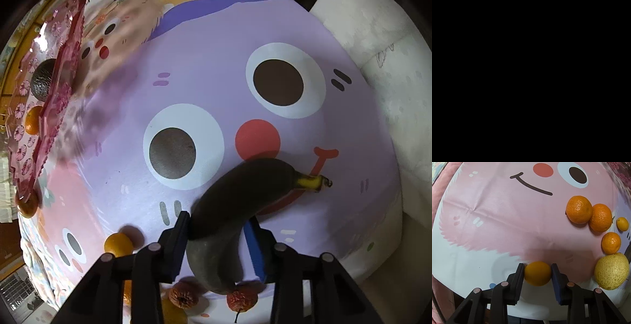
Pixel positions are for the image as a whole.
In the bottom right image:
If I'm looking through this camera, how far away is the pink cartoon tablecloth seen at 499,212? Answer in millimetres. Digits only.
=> 121
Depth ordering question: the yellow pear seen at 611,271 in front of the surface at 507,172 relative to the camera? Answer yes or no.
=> yes
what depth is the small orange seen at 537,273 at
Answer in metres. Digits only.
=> 0.105
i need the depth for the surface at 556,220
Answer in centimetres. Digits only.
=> 13.1
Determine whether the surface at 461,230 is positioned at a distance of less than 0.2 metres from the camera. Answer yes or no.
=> yes
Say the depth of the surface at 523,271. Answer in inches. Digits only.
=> 4.4
